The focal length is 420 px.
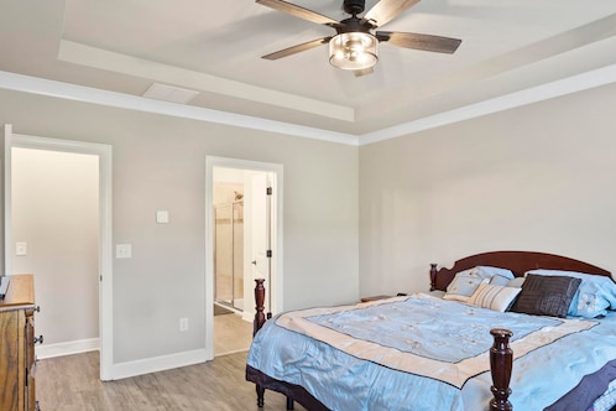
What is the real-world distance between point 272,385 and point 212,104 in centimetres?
276

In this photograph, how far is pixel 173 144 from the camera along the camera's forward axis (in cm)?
425

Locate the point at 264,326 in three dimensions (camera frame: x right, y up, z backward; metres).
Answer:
(-0.32, -0.88, -3.06)

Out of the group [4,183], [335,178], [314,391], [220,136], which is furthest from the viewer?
[335,178]

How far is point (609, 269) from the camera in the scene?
323cm

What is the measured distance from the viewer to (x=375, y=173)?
543cm

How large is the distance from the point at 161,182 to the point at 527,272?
11.4 ft

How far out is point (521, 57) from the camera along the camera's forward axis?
3304 millimetres

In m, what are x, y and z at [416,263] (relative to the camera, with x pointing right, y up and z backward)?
(1.26, -0.67, -4.82)

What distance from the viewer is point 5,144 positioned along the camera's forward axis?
9.53 ft

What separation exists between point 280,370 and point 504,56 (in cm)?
298

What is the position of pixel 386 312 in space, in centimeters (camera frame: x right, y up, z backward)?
(60, -82, -318)

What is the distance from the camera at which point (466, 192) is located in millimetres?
4331

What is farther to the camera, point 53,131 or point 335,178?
point 335,178

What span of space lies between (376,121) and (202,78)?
2064mm

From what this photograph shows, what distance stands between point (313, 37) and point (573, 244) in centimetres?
271

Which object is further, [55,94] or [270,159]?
[270,159]

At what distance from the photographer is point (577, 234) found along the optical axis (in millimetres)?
3432

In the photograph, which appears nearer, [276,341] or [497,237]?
[276,341]

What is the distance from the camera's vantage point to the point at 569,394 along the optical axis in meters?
1.92

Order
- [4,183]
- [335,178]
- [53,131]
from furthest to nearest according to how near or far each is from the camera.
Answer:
[335,178]
[53,131]
[4,183]

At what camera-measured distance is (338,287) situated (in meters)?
5.44

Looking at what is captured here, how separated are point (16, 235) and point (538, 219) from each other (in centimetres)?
515
